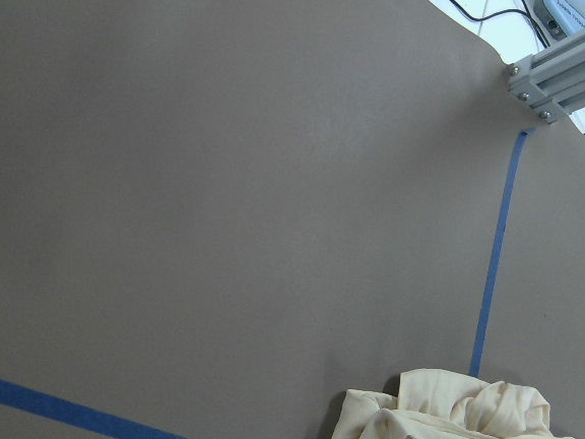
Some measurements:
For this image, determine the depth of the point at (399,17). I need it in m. About 0.399 meters
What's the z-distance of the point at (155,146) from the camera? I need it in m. About 0.280 meters
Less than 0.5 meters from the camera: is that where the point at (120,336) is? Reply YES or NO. YES
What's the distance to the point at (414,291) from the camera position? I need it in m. About 0.351 meters
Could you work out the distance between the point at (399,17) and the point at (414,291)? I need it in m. About 0.228 meters
